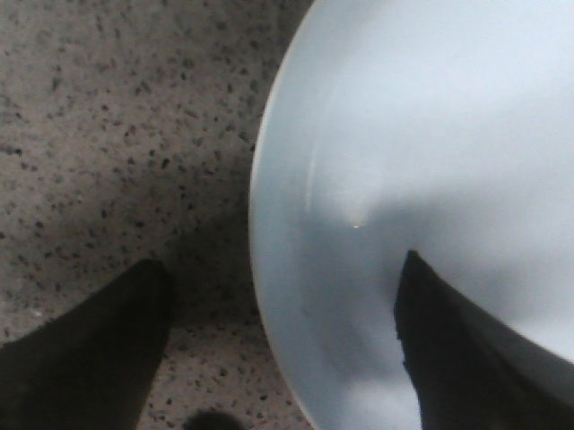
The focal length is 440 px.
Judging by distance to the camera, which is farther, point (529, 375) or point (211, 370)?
point (211, 370)

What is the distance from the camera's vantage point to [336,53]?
0.109m

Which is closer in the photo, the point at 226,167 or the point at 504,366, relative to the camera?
the point at 504,366

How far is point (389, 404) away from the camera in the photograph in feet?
0.420

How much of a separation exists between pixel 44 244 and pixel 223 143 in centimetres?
5.8

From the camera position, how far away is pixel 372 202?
123mm

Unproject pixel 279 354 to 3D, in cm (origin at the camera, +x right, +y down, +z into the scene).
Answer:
(-0.2, 4.5, 12.5)

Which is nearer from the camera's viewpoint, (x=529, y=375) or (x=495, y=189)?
(x=529, y=375)

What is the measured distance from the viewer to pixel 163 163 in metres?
0.122

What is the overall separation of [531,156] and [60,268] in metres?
0.135

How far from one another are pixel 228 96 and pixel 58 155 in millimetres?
49

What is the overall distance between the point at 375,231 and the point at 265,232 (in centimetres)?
3.1

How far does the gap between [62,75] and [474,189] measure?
4.60 inches

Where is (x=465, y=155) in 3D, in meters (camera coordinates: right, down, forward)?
(0.049, -0.011, 0.122)

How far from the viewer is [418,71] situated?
11.9cm

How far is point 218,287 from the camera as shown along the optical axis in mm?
126

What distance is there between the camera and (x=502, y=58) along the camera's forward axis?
0.119 meters

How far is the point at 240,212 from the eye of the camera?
124 mm

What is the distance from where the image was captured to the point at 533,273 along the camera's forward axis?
0.126m

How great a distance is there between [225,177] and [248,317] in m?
0.041

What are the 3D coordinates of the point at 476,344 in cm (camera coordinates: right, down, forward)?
(3.4, 2.7, 8.0)
